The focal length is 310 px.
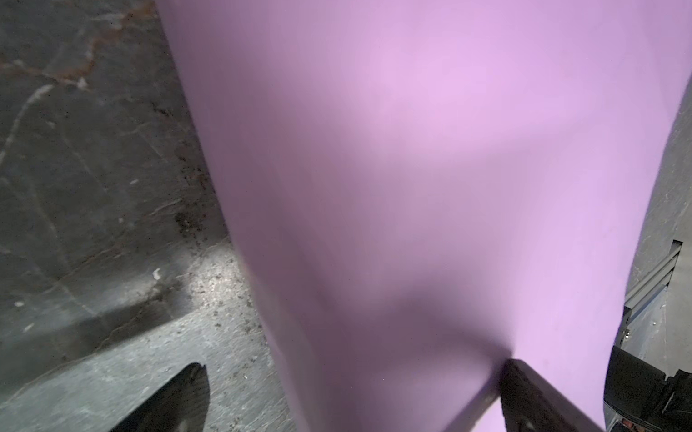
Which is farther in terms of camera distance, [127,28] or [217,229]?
[217,229]

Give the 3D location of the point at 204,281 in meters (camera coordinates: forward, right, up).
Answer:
(0.114, -0.052, -0.022)

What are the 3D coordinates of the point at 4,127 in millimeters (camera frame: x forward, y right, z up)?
(78, -85, 21)

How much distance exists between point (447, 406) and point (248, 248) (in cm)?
7.7

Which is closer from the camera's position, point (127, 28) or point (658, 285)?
point (127, 28)

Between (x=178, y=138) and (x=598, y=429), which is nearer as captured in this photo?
(x=598, y=429)

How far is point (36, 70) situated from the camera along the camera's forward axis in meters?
0.078

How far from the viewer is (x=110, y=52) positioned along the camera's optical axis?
0.274ft

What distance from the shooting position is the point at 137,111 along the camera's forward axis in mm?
90

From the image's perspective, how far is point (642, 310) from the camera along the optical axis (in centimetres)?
49.7

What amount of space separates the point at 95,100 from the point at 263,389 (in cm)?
12.2

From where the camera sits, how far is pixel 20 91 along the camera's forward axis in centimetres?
7.7

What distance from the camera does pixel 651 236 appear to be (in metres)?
0.416

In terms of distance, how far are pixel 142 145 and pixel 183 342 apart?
6.8 centimetres

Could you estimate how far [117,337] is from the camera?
0.105m

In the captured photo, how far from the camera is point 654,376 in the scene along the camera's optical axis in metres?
0.328

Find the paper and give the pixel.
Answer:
[414, 139]

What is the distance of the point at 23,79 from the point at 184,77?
3.6 cm
